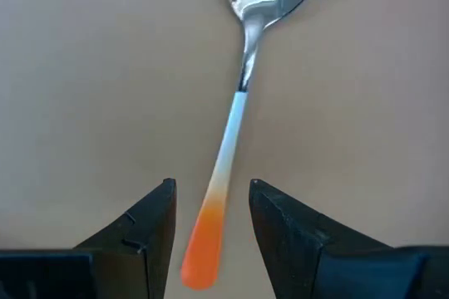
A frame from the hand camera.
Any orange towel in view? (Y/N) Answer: N
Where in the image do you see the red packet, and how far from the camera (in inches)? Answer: There isn't a red packet in this view.
